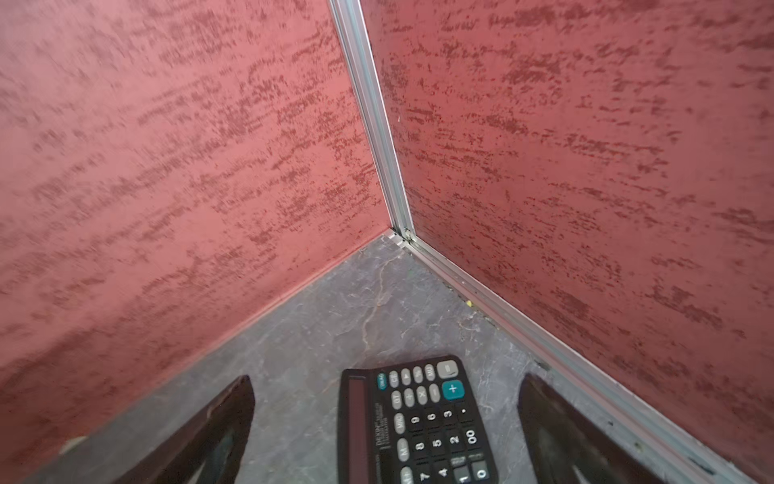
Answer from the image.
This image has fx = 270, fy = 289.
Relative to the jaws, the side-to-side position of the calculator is 2.2 inches to the right.
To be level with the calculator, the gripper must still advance 4.3 inches.
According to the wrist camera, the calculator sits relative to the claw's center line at 7.6 inches down.
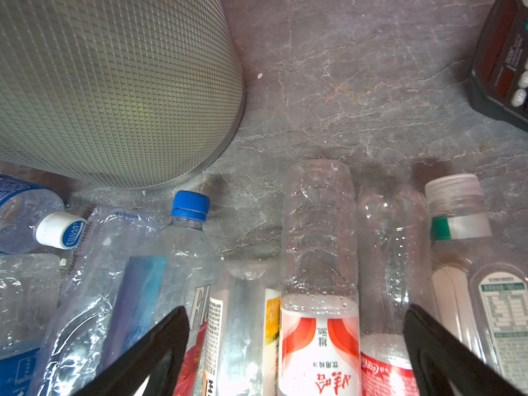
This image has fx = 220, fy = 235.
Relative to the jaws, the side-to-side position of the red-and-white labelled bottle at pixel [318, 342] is 0.6 inches to the right.
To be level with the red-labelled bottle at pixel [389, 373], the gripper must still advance 0.8 inches.
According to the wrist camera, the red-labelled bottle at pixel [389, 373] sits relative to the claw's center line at 3.1 inches down.
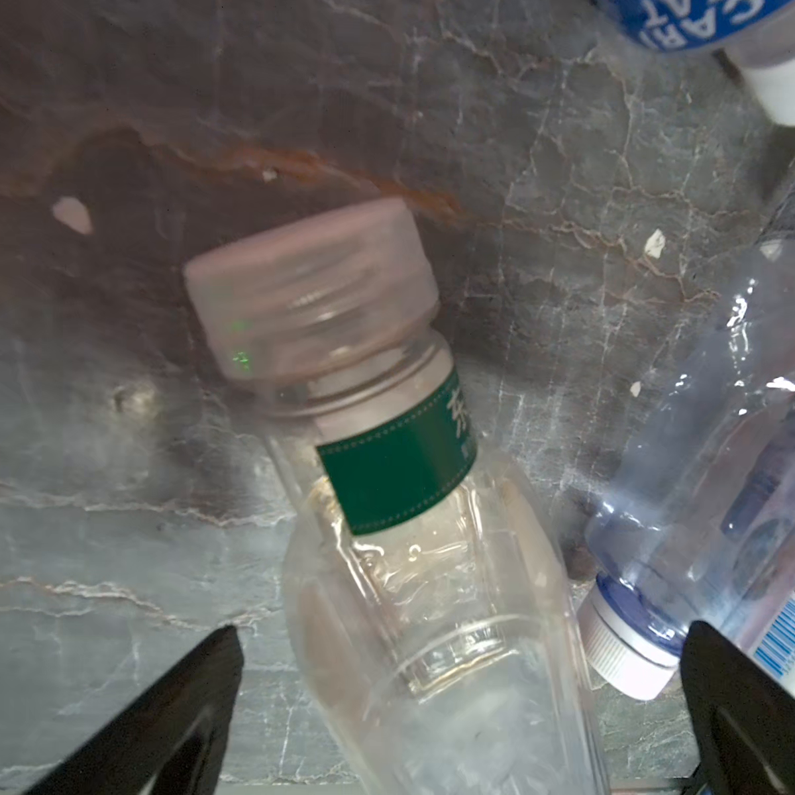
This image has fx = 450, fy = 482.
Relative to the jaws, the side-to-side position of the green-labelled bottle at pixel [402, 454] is 0.4 inches to the left.
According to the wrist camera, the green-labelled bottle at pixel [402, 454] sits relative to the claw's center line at 1.8 inches up.
